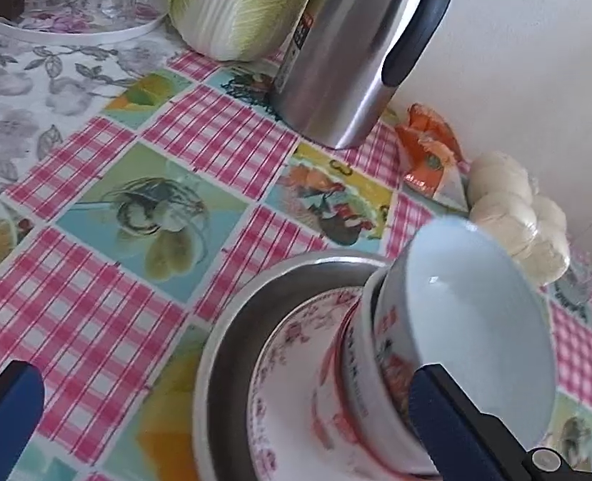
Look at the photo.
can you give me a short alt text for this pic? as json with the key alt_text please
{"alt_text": "tilted bowls and a floral plate in a round metal container on a colorful checkered tablecloth"}

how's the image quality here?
it's a bit soft and low-detail, but bright enough to make out the main objects.

Along the viewing direction, how far away is the steel thermos jug at pixel (356, 18)?
~37.5cm

Compute the norm of the vector from the floral plate at pixel (287, 454) to point (367, 16).
~36.5cm

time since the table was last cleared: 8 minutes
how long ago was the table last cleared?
8 minutes ago

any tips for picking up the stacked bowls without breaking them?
grip them gently by the rim and lift slowly, since they look breakable and are leaning on their side.

